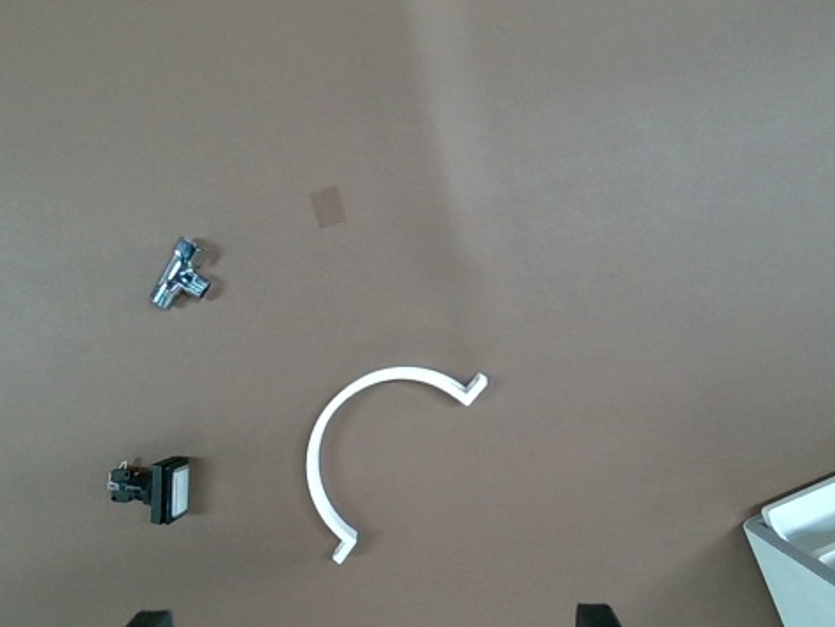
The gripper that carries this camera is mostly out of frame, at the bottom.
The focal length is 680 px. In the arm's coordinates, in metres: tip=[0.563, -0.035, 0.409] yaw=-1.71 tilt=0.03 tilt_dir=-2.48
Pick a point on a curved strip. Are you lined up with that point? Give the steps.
Curved strip: at (421, 374)
Where the gripper would land: (398, 384)
Gap right in the picture ≈ 0.020 m
Gap up in the picture ≈ 0.008 m
Picture right, in the arm's axes = (cos(yaw), sin(yaw)) = (cos(-1.71), sin(-1.71)) = (-0.139, -0.990)
Picture up, in the arm's axes = (-sin(yaw), cos(yaw)) = (0.990, -0.139)
Move = gap right * picture right + gap up * picture up = 0.020 * (-0.139, -0.990) + 0.008 * (0.990, -0.139) = (0.005, -0.021) m
Target = tip + move = (0.563, -0.035) + (0.005, -0.021) = (0.568, -0.056) m
Distance to move = sqrt(0.005^2 + (-0.021)^2) = 0.022 m
Lined up (within 0.02 m)? 0.022 >= 0.02, so no
